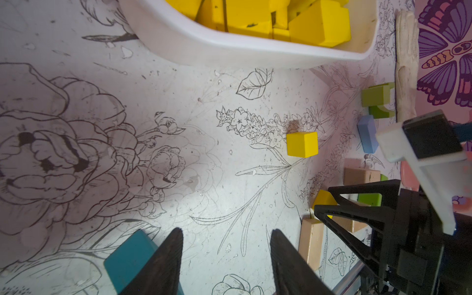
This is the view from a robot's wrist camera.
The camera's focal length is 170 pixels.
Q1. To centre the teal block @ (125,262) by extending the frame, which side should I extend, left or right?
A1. left

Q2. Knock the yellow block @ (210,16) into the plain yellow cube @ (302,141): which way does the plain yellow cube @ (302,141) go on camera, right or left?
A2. right

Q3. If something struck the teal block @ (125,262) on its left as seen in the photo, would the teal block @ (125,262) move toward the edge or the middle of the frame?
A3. the middle

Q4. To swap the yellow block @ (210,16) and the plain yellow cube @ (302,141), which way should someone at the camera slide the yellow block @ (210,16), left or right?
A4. right

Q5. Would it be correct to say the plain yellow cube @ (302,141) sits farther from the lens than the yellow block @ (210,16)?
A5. yes

